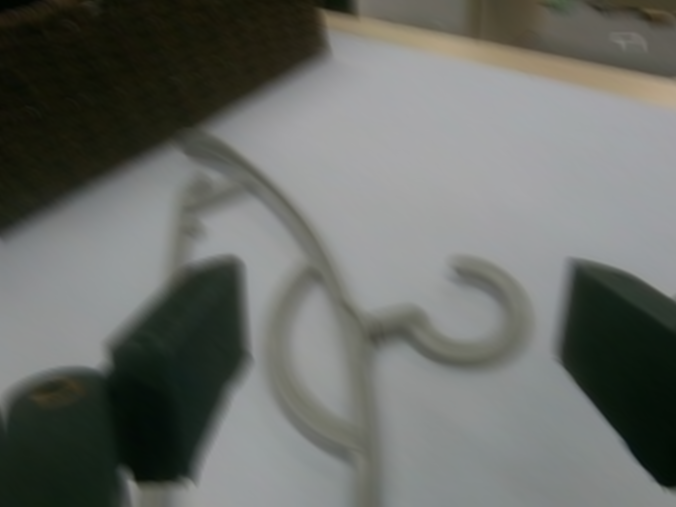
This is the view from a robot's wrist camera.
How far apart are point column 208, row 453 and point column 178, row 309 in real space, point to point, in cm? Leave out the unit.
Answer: 14.8
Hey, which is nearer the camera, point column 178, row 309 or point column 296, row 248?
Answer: point column 178, row 309
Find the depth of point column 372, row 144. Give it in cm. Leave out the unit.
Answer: 35.8
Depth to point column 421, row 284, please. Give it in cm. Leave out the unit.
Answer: 25.3
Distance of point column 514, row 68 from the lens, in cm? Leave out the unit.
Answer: 45.7
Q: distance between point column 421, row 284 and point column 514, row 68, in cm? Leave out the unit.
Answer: 31.8
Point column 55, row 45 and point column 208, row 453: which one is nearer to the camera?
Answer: point column 208, row 453
